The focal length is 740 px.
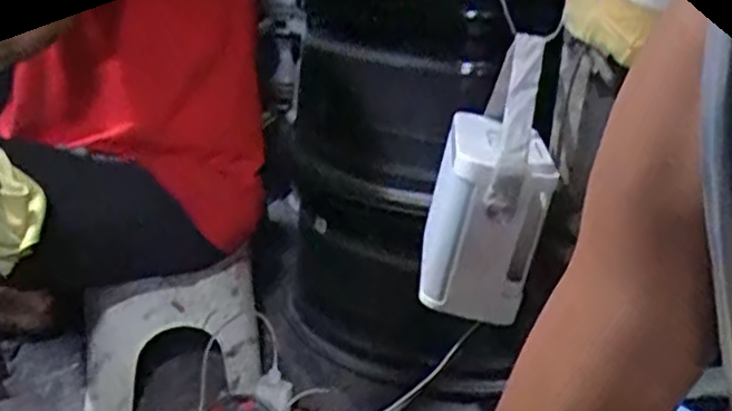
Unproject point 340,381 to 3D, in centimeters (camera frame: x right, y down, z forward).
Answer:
(-3.6, 25.4, 106.9)

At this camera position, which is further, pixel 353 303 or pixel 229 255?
pixel 353 303

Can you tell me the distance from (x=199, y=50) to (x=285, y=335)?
50.9 cm

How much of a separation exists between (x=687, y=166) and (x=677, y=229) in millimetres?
26

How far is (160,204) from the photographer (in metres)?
0.853

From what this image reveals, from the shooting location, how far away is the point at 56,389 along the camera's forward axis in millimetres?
1001

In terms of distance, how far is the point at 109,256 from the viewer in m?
0.825

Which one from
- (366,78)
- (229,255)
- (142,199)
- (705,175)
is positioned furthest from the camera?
(366,78)

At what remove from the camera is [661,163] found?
28.5cm

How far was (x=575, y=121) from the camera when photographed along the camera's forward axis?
70.7 cm

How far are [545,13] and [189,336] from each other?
65.5 cm

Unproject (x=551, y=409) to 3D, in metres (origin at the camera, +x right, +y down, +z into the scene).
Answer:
(0.088, 0.097, 0.350)

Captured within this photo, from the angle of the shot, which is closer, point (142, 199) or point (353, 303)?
point (142, 199)

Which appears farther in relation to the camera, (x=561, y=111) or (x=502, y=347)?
(x=502, y=347)

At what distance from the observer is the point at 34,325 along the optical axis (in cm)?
103.2

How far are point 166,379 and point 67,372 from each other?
0.171m

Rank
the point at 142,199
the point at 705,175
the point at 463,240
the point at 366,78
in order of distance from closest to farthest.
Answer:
the point at 705,175 → the point at 463,240 → the point at 142,199 → the point at 366,78

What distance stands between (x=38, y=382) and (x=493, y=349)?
2.020 feet

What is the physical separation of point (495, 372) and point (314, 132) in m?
0.433

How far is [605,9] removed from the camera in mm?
656

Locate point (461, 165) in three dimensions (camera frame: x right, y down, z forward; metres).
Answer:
(0.089, -0.037, 0.691)

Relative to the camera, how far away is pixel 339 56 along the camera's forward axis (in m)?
1.067

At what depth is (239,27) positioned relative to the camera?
90.1 cm
